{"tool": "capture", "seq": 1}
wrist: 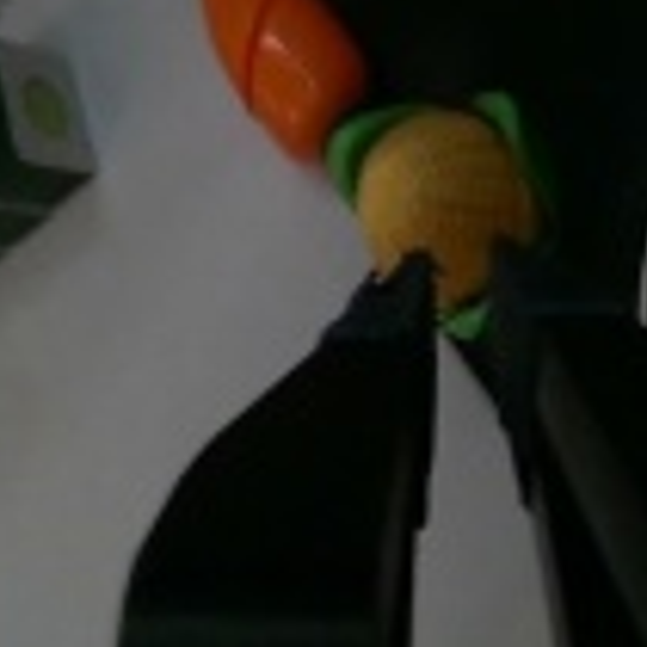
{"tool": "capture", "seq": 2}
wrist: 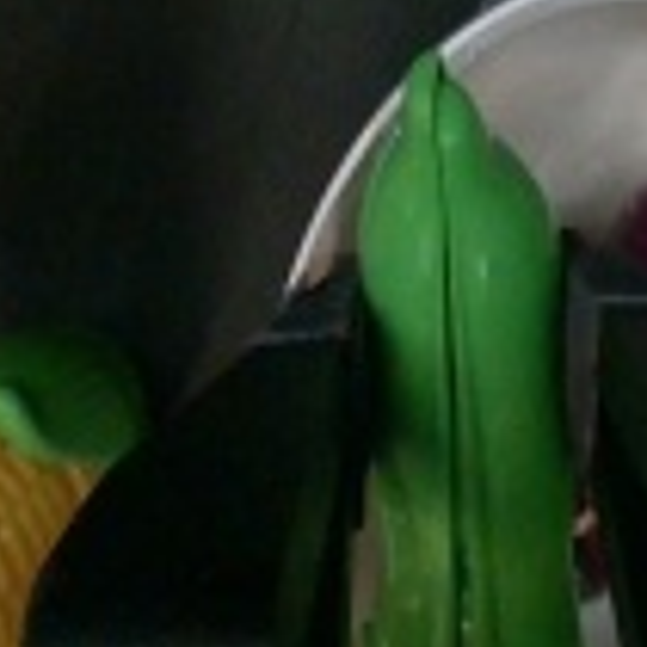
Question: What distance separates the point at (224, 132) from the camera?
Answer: 18.9 cm

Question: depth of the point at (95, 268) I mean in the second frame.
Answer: 19.8 cm

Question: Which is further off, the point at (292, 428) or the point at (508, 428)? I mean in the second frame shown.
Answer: the point at (508, 428)

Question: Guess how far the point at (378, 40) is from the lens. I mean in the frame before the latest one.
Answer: 30.5 cm

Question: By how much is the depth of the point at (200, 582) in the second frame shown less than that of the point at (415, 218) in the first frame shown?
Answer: 15.1 cm

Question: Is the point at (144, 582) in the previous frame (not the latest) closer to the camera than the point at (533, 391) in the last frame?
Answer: yes

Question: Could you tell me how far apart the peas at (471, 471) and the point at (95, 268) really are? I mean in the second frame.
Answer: 10.4 cm

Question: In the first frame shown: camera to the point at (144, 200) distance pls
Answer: 35.5 cm

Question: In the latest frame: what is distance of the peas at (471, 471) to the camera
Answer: 11.8 cm

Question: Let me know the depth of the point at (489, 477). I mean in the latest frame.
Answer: 11.8 cm

